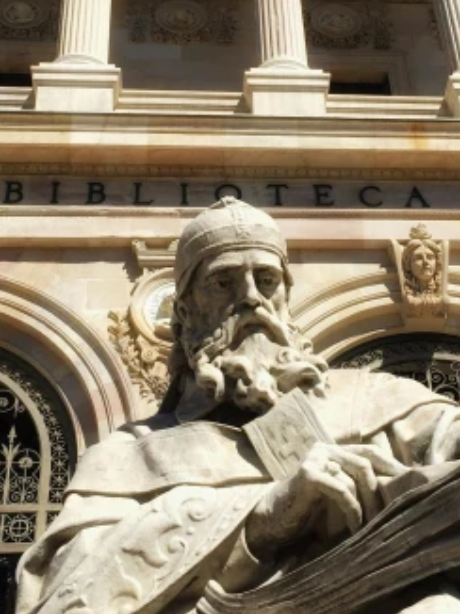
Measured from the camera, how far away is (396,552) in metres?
3.46

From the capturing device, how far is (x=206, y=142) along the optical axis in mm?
11057

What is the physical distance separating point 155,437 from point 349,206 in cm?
681

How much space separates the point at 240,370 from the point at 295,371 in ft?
0.65

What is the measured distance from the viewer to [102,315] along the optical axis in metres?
10.1

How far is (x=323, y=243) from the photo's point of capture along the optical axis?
1061 cm

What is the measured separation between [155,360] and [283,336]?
5070 mm

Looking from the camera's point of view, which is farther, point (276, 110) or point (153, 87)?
point (153, 87)

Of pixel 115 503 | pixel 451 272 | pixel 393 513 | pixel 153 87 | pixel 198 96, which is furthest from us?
pixel 153 87

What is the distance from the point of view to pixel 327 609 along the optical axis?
11.6ft

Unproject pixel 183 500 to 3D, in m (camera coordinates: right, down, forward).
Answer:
(-0.14, 0.59, 3.90)

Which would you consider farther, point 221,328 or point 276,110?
point 276,110

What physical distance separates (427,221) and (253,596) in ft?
24.7

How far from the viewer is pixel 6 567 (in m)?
9.15

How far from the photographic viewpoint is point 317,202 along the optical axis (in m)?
11.0

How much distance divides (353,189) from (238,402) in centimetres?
684

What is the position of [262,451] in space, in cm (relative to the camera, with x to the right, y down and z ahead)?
(11, 48, 420)

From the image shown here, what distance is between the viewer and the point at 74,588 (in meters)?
3.74

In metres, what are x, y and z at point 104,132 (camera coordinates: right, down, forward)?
(-1.12, -1.57, 11.10)

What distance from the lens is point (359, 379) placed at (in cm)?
464

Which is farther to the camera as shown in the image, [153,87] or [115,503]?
[153,87]

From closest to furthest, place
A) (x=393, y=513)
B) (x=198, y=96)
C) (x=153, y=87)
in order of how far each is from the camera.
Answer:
(x=393, y=513), (x=198, y=96), (x=153, y=87)

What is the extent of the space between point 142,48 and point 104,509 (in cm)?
1350
